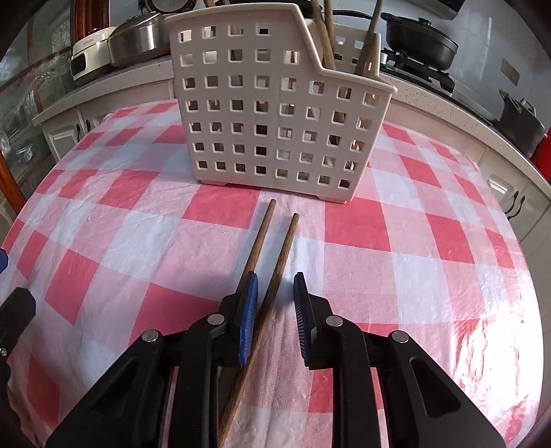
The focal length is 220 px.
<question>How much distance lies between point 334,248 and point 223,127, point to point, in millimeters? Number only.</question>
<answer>119</answer>
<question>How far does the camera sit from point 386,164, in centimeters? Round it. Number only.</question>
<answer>24</answer>
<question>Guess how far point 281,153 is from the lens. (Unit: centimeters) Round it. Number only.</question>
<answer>16</answer>
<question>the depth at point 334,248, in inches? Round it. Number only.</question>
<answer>6</answer>
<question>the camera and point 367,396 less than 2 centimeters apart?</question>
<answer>No</answer>
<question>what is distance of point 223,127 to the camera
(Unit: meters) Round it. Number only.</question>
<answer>0.14</answer>
